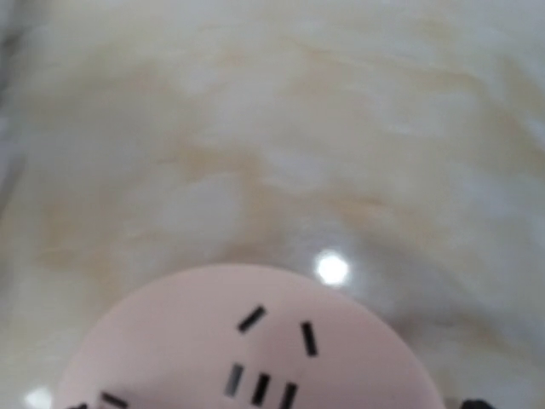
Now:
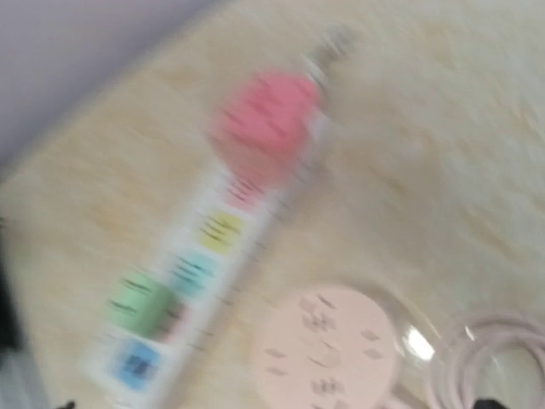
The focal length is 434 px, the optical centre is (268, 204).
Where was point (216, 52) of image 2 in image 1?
out of view
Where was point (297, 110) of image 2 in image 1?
out of view
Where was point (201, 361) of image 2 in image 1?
out of view
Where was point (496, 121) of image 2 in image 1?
[432, 134]
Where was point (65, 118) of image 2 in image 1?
out of view
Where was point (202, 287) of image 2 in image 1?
out of view
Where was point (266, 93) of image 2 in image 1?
out of view
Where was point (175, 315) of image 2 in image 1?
out of view
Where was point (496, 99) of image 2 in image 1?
[431, 62]
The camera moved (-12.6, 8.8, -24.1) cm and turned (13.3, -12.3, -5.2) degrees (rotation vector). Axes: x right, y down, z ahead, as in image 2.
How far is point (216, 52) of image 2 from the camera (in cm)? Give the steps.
In image 1: out of view, so can't triangulate
Depth by eye: about 53.0 cm
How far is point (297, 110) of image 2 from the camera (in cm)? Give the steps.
In image 1: out of view, so can't triangulate
Depth by eye: about 29.6 cm
